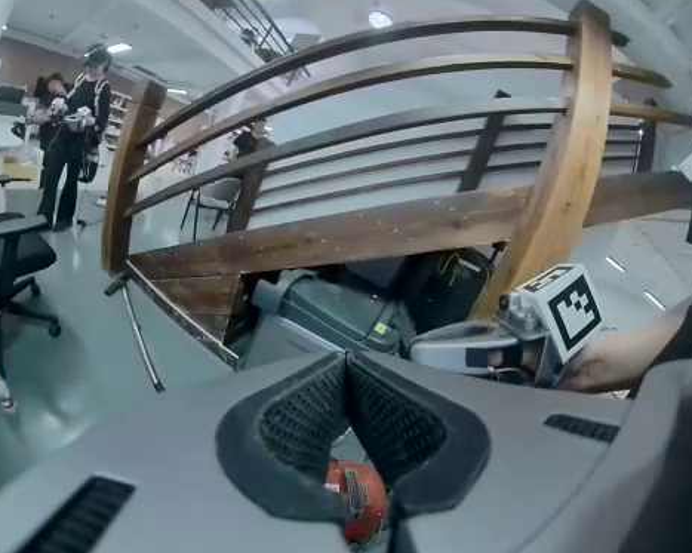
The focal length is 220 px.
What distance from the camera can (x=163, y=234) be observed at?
201.5 cm

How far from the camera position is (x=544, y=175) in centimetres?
58.4

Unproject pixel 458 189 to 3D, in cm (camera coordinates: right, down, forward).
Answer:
(104.0, -77.8, 181.4)

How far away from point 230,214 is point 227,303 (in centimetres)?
172.4

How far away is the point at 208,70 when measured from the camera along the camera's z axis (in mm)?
2466

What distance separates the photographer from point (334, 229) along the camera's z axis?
864 millimetres

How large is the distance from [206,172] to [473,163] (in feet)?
6.848

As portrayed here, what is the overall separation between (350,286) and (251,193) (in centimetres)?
191.9

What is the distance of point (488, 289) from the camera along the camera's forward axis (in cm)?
75.0

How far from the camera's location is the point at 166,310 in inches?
48.80

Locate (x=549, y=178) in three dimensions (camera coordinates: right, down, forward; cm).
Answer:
(69.1, -30.5, 55.4)

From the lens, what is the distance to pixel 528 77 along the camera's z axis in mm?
1522

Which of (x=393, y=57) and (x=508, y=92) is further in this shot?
(x=393, y=57)

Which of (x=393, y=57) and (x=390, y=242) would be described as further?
(x=393, y=57)

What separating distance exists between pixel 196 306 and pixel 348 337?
95.3 cm

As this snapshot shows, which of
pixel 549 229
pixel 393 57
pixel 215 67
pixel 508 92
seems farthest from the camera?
pixel 215 67

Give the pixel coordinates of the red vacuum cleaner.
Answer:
(357, 500)

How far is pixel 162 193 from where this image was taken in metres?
0.929
